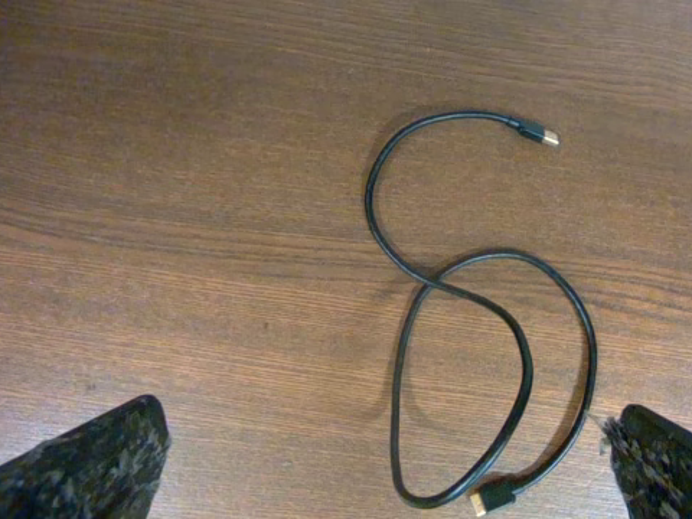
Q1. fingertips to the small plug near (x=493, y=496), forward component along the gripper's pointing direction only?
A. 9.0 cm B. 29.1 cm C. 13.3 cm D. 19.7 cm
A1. C

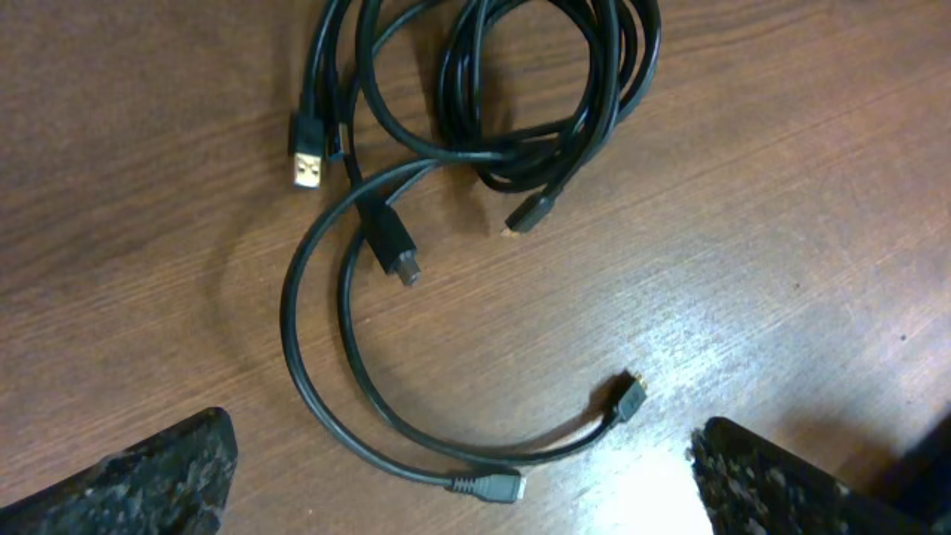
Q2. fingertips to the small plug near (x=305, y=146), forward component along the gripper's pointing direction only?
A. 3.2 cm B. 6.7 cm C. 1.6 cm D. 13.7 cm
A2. D

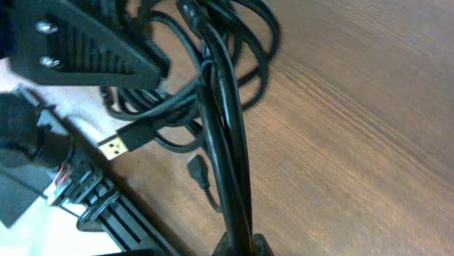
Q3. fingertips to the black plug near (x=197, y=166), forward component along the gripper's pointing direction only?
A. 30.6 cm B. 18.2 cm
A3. A

